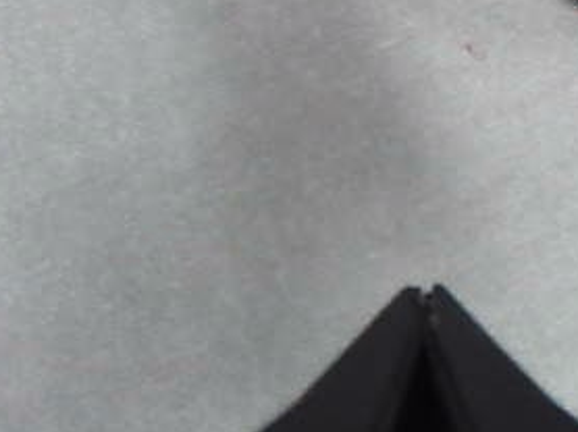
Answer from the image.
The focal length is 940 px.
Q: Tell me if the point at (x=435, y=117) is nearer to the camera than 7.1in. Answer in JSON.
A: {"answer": false}
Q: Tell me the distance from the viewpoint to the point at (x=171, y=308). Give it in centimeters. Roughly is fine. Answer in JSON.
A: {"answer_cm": 35}
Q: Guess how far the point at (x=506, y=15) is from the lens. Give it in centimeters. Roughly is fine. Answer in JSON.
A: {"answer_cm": 36}
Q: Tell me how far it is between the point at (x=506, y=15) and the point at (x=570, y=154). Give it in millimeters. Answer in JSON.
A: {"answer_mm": 63}
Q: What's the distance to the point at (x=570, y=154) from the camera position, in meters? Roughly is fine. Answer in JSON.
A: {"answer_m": 0.35}
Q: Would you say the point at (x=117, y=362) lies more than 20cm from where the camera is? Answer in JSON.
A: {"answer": true}
